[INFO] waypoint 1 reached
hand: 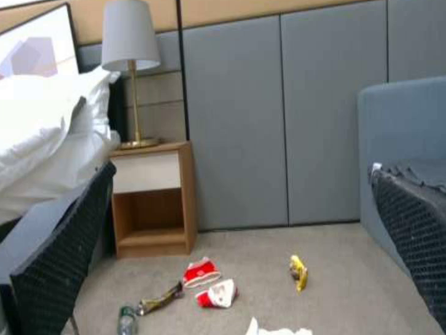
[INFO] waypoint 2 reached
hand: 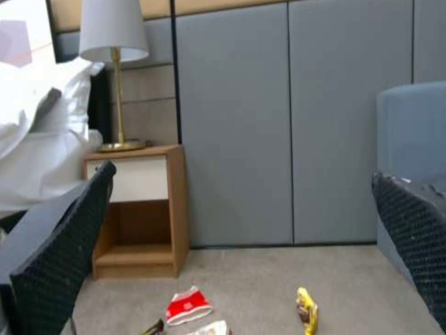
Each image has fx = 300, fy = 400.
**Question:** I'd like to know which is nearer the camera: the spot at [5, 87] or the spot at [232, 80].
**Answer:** The spot at [5, 87].

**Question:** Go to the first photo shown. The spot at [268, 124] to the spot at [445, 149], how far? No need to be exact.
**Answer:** 3 feet.

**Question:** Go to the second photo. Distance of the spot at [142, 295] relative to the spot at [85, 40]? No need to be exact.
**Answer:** 3 feet.

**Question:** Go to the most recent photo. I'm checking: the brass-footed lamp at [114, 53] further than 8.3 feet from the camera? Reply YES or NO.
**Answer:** NO.

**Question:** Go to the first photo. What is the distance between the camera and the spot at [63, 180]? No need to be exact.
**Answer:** 4 feet.

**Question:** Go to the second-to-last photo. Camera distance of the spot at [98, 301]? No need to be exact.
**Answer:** 4 feet.

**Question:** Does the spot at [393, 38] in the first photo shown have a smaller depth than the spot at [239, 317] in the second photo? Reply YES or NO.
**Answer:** NO.

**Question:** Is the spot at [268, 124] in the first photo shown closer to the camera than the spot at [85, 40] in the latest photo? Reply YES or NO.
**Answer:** NO.

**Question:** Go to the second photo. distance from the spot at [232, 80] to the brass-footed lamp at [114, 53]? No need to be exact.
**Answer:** 2 feet.

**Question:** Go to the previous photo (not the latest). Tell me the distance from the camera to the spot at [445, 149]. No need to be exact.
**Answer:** 5 feet.

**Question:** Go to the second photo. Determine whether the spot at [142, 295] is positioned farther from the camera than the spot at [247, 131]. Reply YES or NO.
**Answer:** NO.

